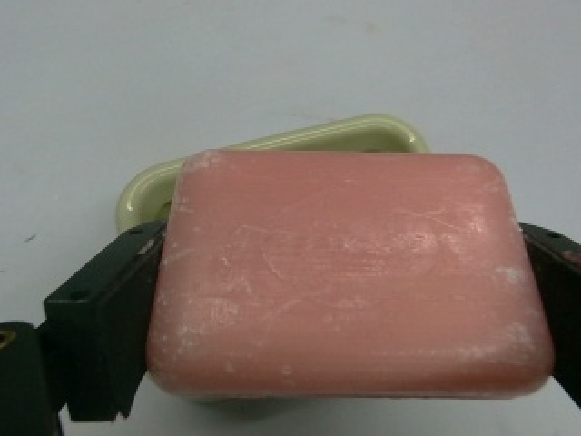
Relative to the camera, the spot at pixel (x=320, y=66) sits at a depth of 21.5 centimetres.
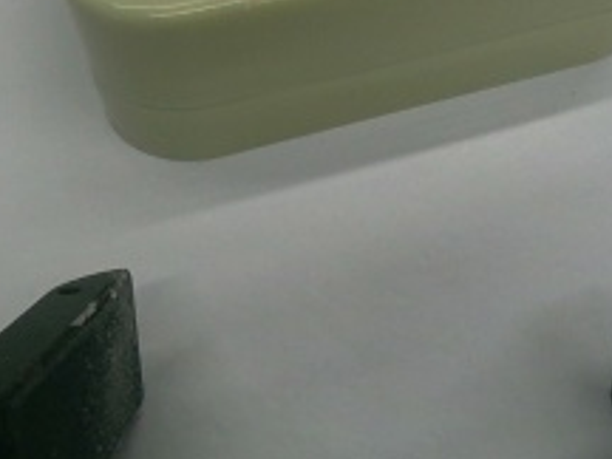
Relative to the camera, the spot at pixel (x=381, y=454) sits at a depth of 9.4 centimetres.
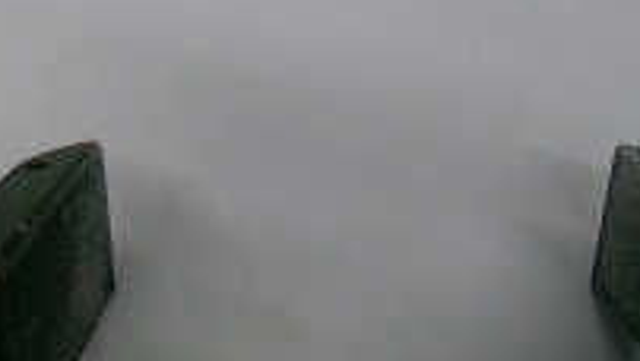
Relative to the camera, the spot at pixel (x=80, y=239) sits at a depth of 8.6 centimetres.
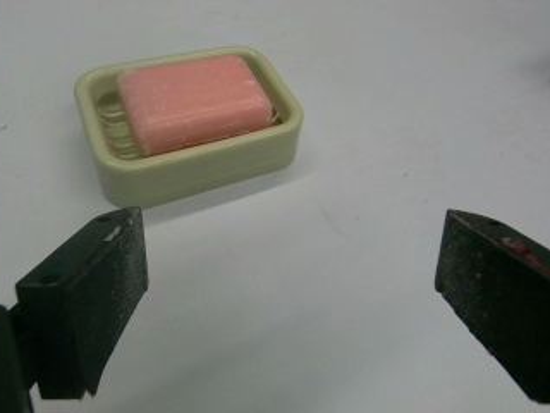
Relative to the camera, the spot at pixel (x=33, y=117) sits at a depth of 22.8 centimetres.
